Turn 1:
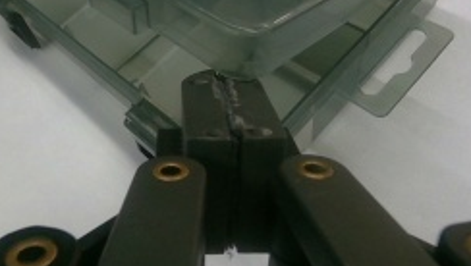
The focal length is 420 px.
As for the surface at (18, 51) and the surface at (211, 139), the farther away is the surface at (18, 51).
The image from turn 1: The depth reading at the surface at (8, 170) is 0.181 meters.
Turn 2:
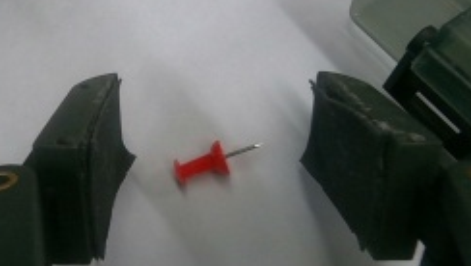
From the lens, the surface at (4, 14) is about 0.130 meters away.
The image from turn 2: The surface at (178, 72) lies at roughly 0.120 meters from the camera.
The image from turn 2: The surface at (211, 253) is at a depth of 0.102 meters.
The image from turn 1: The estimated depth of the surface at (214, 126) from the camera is 0.084 meters.
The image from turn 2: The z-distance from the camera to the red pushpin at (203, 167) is 0.105 meters.
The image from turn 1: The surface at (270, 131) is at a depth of 0.081 meters.
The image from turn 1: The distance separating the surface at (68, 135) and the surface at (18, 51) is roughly 0.070 meters.
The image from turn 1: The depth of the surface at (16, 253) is 0.056 meters.
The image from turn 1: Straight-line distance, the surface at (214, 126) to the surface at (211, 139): 0.004 meters.
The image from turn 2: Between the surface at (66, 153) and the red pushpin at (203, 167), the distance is 0.044 meters.
